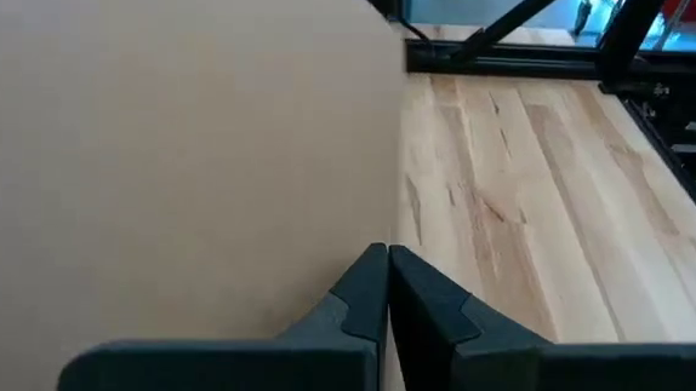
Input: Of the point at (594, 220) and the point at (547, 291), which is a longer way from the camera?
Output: The point at (594, 220)
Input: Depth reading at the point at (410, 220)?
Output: 0.393 m
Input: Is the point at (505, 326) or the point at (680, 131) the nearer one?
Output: The point at (505, 326)
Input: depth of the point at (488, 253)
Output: 0.366 m
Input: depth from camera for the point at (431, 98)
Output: 0.557 m
